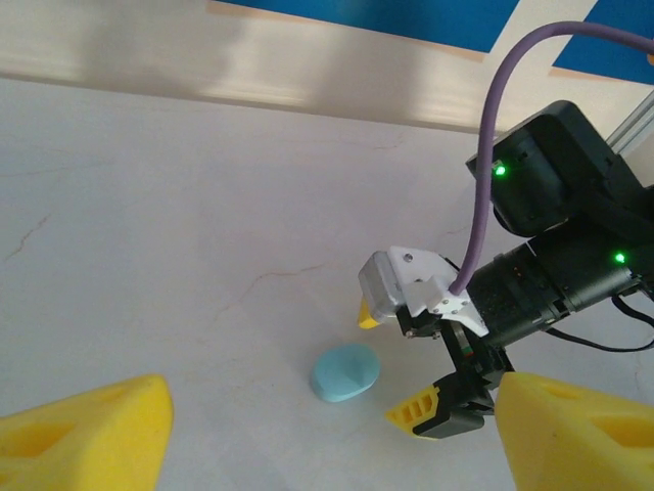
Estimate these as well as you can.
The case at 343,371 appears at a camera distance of 335 millimetres.
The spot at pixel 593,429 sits 64 millimetres from the camera.
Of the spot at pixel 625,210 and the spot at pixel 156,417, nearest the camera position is the spot at pixel 156,417.
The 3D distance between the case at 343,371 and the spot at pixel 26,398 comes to 235 millimetres.
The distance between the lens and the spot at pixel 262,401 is 326 millimetres.
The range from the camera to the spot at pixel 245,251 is 416 millimetres.
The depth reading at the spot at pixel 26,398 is 285 millimetres.
